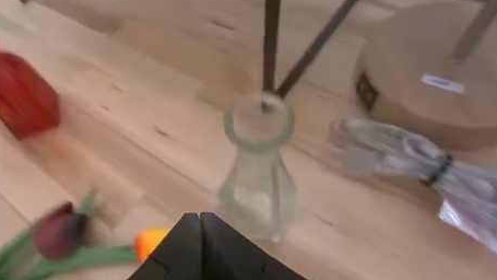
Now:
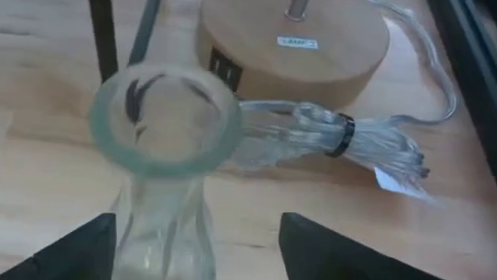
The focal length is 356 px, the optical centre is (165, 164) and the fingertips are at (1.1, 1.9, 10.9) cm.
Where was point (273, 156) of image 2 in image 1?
[371, 168]
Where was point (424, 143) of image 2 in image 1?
out of view
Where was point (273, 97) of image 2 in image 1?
[396, 124]
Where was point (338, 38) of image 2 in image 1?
[488, 88]
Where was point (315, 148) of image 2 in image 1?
[409, 172]
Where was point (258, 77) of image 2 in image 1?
[390, 104]
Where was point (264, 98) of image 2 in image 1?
[388, 123]
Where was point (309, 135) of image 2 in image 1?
[407, 160]
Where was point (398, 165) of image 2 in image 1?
[479, 211]
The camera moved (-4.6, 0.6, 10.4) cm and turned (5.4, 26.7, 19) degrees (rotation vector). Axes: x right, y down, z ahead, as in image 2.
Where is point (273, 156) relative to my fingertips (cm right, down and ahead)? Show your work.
Same point in image 1: (371, 168)
Lens distortion: small
Without the rotation = (371, 168) rotated by (-5.4, -26.7, -19) degrees = (185, 166)
Disparity in x = 185 − 273 = -88 px
Pixels from centre = 185 − 165 = 20 px
Depth = (focal length × move right − pixels from centre × move ahead) ÷ disparity = (356 × (-4.6) − 20 × 10.4) ÷ (-88) = (-1637.6 − 208) ÷ (-88) = -1845.6 ÷ (-88) = 21.0 cm
Right of the camera = (x − centre x) × depth ÷ focal length = (273 − 165) × 21.0 ÷ 356 = 6.4 cm
Down from the camera = (y − centre y) × depth ÷ focal length = (156 − 164) × 21.0 ÷ 356 = -0.5 cm
Offset = (right, down, depth) − fingertips = (6.4, -0.5, 21.0) − (1.1, 1.9, 10.9) = (5.3, -2.4, 10.1) cm
Between the fingers? no
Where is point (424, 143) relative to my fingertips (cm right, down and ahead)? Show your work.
Same point in image 1: out of view, so can't triangulate
Depth by eye ≈ 24.2 cm
Right of the camera ≈ 17.8 cm
Down from the camera ≈ -1.4 cm
Offset = (right, down, depth) − fingertips = (17.8, -1.4, 24.2) − (1.1, 1.9, 10.9) = (16.7, -3.3, 13.3) cm
Between the fingers? no
